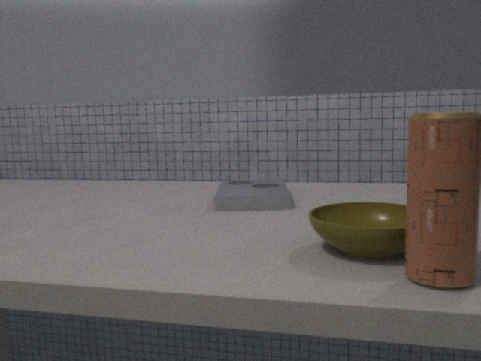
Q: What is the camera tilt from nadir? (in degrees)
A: 82
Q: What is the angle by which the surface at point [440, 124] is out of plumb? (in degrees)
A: 0
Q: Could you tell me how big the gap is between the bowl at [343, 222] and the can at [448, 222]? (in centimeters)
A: 0.5
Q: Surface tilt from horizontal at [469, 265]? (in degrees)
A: 90
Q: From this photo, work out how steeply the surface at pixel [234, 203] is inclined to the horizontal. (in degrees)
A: 90
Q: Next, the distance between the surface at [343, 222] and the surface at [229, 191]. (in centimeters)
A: 23.4
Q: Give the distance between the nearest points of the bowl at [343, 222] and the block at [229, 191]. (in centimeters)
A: 15.2
